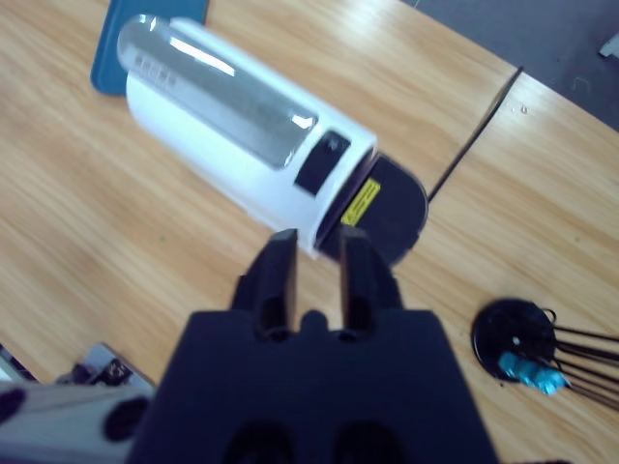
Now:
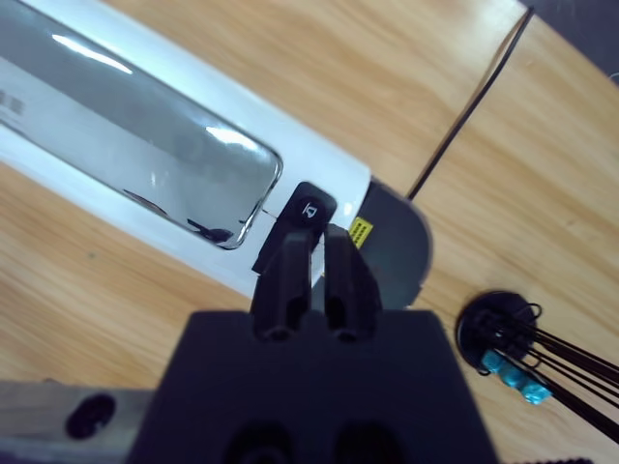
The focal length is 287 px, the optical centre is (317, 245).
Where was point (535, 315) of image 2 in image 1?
[550, 321]
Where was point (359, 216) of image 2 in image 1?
[370, 177]
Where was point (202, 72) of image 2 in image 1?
[275, 75]
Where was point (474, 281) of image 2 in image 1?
[487, 288]
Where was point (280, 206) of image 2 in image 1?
[315, 142]
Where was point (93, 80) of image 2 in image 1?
[216, 72]
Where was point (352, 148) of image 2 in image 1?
hidden
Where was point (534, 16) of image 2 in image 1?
[523, 74]
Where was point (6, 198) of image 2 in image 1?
[108, 192]
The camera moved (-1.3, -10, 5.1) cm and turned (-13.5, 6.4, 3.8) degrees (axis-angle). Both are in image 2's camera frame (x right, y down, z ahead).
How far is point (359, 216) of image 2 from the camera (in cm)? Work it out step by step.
In image 1: (370, 177)
Lens distortion: small
With the camera's turn undone = (370, 177) rotated by (13.5, -6.4, -3.8) degrees = (333, 99)
Parallax in y = 99 − 216 = -117 px
Pixels from centre = 99 − 245 = -146 px
Depth = (focal length × move down − pixels from centre × move ahead) ÷ parallax = (287 × (-10) − (-146) × 5.1) ÷ (-117) = (-2870 − (-744.6)) ÷ (-117) = -2125.4 ÷ (-117) = 18.2 cm
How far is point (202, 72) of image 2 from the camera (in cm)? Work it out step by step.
In image 1: (275, 75)
Lens distortion: small
With the camera's turn undone = (275, 75) rotated by (13.5, -6.4, -3.8) degrees = (213, -35)
Parallax in y = -35 − 72 = -107 px
Pixels from centre = -35 − 245 = -280 px
Depth = (focal length × move down − pixels from centre × move ahead) ÷ parallax = (287 × (-10) − (-280) × 5.1) ÷ (-107) = (-2870 − (-1428)) ÷ (-107) = -1442 ÷ (-107) = 13.5 cm
